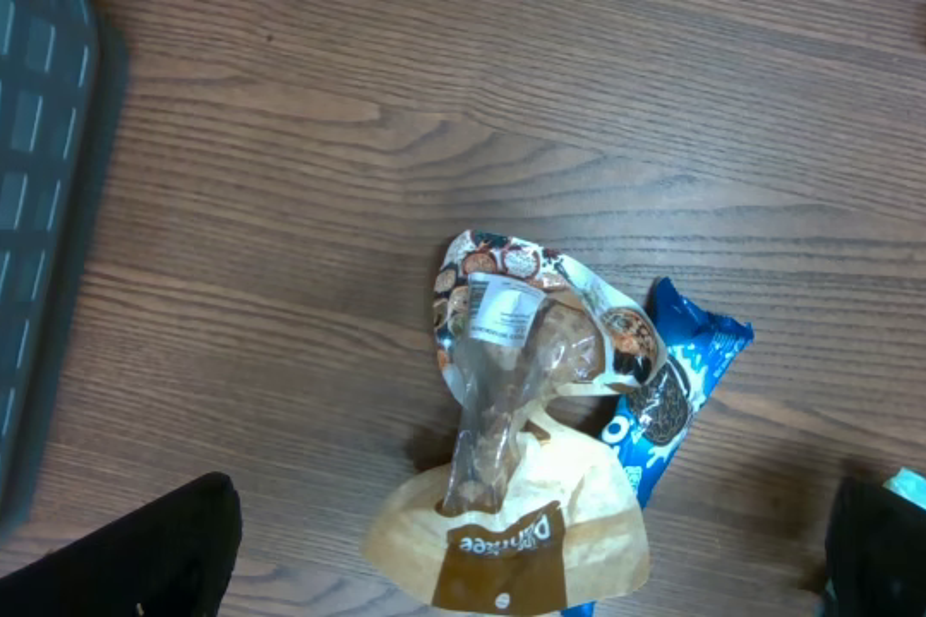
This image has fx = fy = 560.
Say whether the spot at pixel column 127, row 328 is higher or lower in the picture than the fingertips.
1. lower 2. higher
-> 2
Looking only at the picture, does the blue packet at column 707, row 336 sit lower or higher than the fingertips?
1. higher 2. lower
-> 1
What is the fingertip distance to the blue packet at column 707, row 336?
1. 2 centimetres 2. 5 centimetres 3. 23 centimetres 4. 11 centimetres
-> 3
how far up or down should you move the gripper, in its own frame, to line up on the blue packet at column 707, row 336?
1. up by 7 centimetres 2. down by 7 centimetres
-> 2
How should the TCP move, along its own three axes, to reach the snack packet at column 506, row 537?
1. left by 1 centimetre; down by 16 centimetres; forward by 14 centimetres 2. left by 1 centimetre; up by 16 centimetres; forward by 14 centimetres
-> 1
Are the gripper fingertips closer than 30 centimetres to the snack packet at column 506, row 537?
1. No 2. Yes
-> 2
